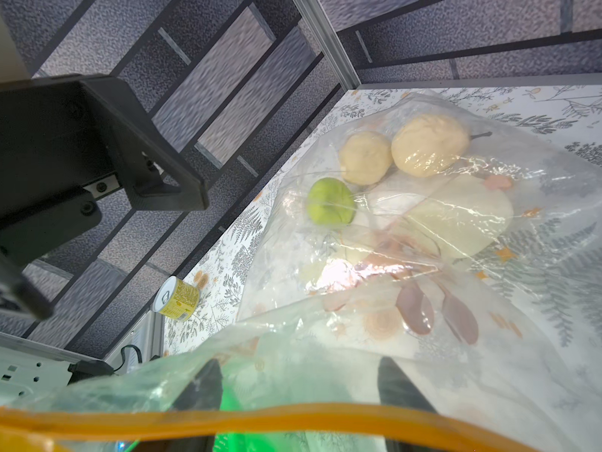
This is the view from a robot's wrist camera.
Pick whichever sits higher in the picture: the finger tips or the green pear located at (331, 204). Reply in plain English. In the picture, the green pear located at (331, 204) appears higher than the finger tips.
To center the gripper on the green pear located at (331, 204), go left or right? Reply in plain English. In this image, the green pear located at (331, 204) sits on the gripper's right.
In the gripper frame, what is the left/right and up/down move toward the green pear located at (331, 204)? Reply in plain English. To line the gripper up with the green pear located at (331, 204) in its own frame, it should move 0.047 m right and 0.042 m down.
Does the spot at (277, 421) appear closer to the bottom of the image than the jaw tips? Yes.
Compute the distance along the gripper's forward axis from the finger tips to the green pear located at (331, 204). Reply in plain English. The forward distance from the fingertips along the tool axis to the green pear located at (331, 204) is 0.264 m.
